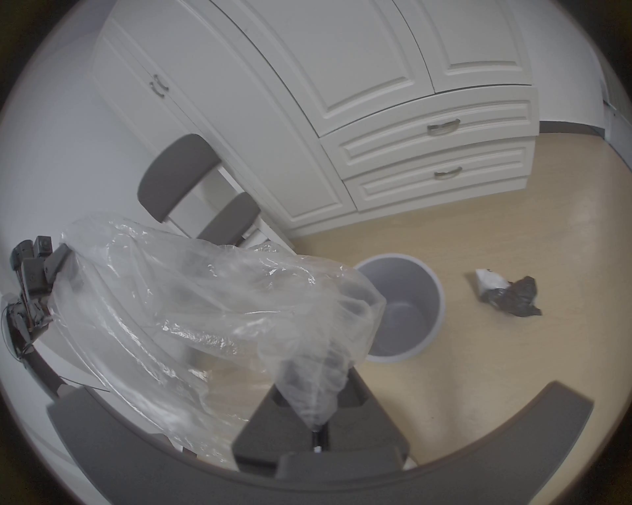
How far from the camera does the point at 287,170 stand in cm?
65.2

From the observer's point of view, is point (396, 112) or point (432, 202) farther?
point (432, 202)

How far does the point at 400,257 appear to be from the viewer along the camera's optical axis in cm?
34.9

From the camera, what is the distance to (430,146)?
0.434 metres

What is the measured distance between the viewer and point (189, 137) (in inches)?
19.65

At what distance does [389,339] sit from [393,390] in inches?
5.93

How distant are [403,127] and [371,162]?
161 mm

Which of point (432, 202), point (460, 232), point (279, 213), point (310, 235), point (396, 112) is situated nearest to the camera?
point (396, 112)

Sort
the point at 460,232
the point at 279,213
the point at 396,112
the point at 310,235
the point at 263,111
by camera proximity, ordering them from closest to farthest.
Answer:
the point at 396,112 → the point at 263,111 → the point at 460,232 → the point at 279,213 → the point at 310,235

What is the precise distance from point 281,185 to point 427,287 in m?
0.673

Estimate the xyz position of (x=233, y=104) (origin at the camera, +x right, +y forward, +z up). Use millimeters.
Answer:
(-290, 441, 521)

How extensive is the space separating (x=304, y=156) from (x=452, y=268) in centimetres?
65.5

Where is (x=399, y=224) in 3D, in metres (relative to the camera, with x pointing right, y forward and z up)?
(0.362, 0.694, 0.125)

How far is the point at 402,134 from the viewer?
0.434 metres

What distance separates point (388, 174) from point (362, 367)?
2.194 ft

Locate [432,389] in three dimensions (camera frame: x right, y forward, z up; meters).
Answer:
(0.306, 0.318, -0.360)

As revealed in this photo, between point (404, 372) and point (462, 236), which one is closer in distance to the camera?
point (404, 372)

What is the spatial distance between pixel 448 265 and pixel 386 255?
0.312m

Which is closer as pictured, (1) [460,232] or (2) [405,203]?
(1) [460,232]

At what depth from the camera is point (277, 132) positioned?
0.524 meters

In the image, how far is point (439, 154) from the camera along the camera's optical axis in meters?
0.453

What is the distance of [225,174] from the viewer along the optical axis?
24.96 inches

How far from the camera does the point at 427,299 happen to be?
0.343m
